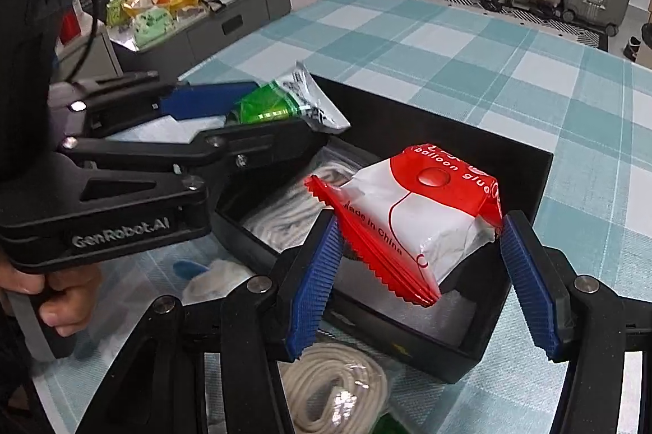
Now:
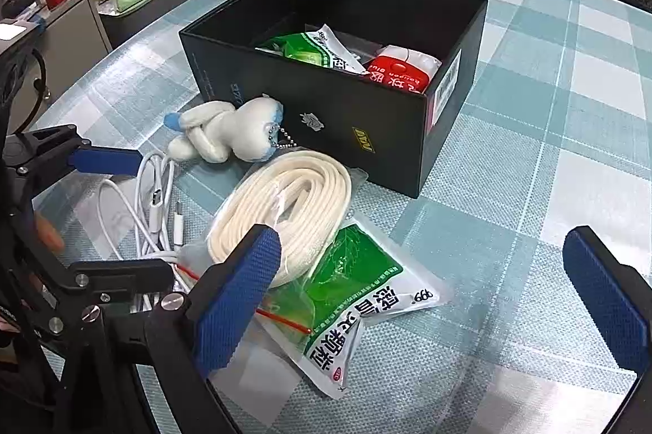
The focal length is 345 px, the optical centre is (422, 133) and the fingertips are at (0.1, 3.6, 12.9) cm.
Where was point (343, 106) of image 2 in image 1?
[379, 320]
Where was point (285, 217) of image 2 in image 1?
[317, 417]
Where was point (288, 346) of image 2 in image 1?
out of view
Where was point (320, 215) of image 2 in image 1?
[354, 423]
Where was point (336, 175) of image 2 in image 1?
[371, 376]
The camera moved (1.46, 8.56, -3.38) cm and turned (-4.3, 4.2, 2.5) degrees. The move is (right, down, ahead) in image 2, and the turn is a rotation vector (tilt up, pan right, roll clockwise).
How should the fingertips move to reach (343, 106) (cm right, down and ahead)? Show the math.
Match in image 1: (379, 320)
Lens distortion: too large to triangulate
Depth ≈ 16.4 cm
Right of the camera = (x − centre x) × depth ÷ focal length = (343 − 422) × 16.4 ÷ 345 = -3.8 cm
Down from the camera = (y − centre y) × depth ÷ focal length = (106 − 133) × 16.4 ÷ 345 = -1.3 cm
Offset = (right, down, depth) − fingertips = (-3.8, -1.3, 16.4) − (0.1, 3.6, 12.9) = (-3.9, -4.9, 3.5) cm
Between the fingers? no
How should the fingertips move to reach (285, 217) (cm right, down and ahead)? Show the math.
Match in image 1: (317, 417)
Lens distortion: too large to triangulate
Depth ≈ 15.6 cm
Right of the camera ≈ -6.8 cm
Down from the camera ≈ 4.1 cm
Offset = (right, down, depth) − fingertips = (-6.8, 4.1, 15.6) − (0.1, 3.6, 12.9) = (-6.9, 0.5, 2.7) cm
Between the fingers? no
